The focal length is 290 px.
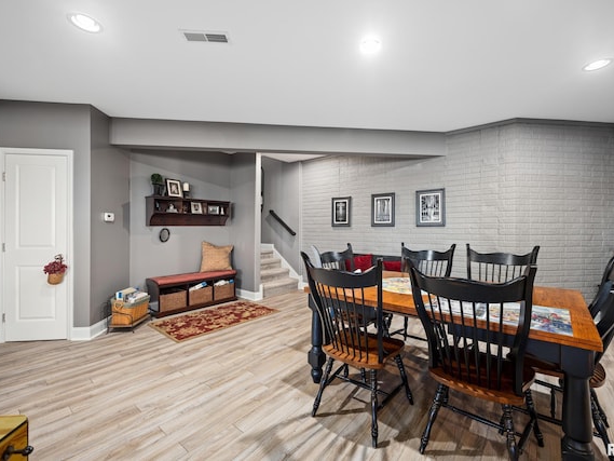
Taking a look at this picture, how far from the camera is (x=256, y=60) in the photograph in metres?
2.37

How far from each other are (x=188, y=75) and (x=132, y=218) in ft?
7.91

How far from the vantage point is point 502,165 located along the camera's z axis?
3747 mm

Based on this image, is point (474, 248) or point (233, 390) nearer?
point (233, 390)

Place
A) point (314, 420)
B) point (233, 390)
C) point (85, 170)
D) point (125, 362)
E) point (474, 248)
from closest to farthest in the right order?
point (314, 420)
point (233, 390)
point (125, 362)
point (85, 170)
point (474, 248)

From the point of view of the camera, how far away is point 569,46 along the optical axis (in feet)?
6.90

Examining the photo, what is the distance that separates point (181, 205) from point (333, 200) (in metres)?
2.62

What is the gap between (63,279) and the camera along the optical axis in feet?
10.7

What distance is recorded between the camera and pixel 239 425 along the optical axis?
1874 mm

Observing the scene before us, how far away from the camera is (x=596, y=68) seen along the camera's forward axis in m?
2.40

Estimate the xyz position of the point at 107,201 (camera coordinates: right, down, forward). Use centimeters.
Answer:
(-245, -36, 365)

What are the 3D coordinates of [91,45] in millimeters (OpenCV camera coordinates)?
(-1592, -1364, 2199)

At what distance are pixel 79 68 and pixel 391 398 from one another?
3.65 m

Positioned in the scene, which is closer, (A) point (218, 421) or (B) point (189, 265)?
(A) point (218, 421)

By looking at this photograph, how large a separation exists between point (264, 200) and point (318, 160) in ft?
5.20

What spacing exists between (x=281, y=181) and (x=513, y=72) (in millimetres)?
4450

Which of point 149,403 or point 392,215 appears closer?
point 149,403

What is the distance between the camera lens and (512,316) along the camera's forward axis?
154 cm

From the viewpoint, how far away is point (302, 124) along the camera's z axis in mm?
3837

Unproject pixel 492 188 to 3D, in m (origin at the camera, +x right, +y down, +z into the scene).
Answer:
(2.47, -0.56, 3.82)

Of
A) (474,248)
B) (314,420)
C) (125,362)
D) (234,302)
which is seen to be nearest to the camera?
(314,420)

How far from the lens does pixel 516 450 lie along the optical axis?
1.35m

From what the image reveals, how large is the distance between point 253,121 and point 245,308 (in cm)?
266
